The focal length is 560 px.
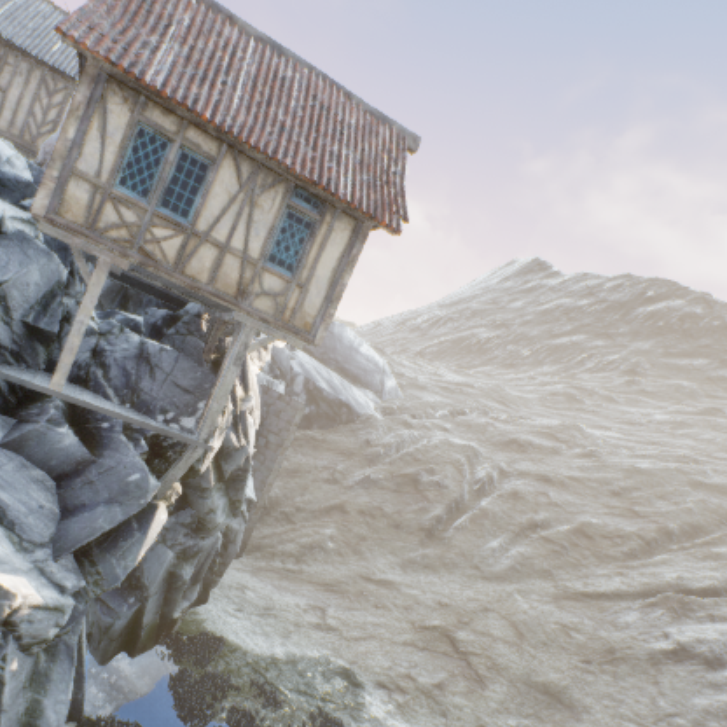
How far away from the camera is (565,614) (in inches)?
958

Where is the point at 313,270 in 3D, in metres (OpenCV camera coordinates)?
(-1.18, -2.03, 12.65)

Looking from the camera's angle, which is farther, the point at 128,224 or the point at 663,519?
the point at 663,519

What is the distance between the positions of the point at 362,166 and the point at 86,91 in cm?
598

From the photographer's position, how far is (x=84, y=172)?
10.4 m

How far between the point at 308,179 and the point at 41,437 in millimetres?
7640

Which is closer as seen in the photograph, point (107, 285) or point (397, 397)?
point (107, 285)

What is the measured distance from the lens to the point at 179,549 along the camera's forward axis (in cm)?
1518

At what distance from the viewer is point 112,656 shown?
1396 cm

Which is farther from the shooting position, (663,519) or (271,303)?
(663,519)

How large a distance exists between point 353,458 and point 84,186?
27.4m

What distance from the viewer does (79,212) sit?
10434mm

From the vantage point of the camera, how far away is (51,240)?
12465 mm

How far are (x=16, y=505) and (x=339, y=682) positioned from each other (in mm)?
11853

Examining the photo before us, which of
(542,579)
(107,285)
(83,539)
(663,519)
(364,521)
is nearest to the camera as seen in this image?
(83,539)

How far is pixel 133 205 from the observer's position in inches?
428

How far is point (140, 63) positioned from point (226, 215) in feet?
9.94

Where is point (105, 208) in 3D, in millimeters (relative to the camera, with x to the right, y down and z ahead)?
(-5039, -2983, 10633)

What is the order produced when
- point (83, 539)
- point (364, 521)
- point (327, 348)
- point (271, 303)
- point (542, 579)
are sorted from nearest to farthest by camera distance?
point (83, 539) → point (271, 303) → point (542, 579) → point (364, 521) → point (327, 348)

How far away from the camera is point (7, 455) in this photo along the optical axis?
1017 cm

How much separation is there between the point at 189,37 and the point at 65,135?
11.7 feet

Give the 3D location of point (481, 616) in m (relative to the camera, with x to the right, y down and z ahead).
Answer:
(4.77, 10.49, 23.01)

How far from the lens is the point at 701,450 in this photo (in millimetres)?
53062
